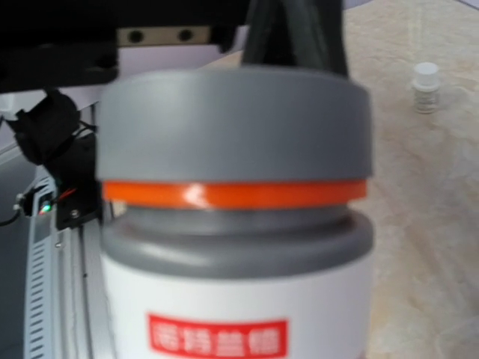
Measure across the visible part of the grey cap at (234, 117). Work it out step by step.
Physical size: about 1.4 cm
Edge pixels: (234, 69), (234, 182)
Apparent size = 182 - 69 = 113 px
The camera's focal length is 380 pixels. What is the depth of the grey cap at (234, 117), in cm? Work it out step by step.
Distance = focal length * physical size / apparent size = 380 * 1.4 / 113 = 4.7 cm
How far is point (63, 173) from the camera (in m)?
0.515
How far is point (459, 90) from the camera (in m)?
0.469
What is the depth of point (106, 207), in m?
0.500
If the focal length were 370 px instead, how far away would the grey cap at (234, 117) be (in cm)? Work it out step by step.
Distance = focal length * physical size / apparent size = 370 * 1.4 / 113 = 4.6 cm
